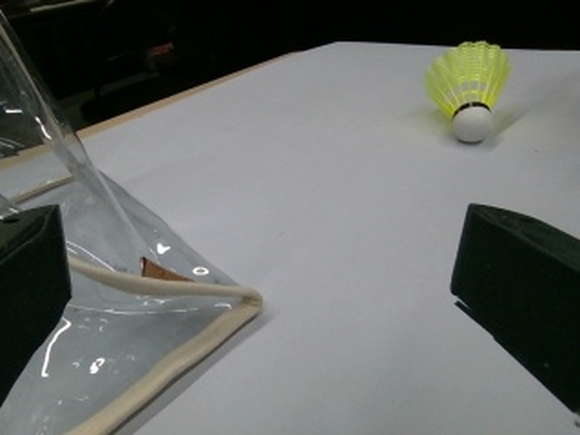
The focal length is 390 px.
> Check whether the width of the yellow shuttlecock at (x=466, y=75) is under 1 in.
No
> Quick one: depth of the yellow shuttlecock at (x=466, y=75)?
0.314 m
